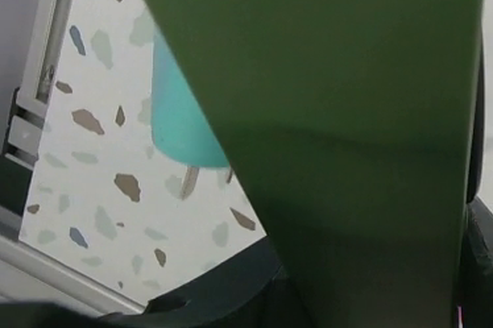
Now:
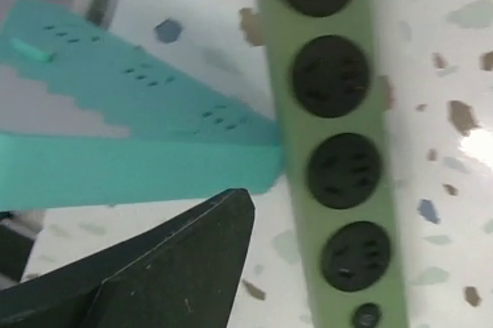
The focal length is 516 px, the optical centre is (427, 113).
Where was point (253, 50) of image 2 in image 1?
out of view
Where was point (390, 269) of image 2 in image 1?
moved
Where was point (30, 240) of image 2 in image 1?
[29, 170]
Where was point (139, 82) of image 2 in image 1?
moved
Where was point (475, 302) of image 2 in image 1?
hidden
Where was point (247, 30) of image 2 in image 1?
out of view
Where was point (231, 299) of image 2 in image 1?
on the gripper
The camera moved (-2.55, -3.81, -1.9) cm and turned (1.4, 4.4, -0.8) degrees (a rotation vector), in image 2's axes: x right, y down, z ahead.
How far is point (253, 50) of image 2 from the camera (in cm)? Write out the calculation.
Match in image 1: out of view, so can't triangulate
Estimated depth ≈ 26.3 cm
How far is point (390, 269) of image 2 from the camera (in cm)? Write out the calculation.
Match in image 1: it moved, so can't triangulate
Estimated depth ≈ 25.7 cm
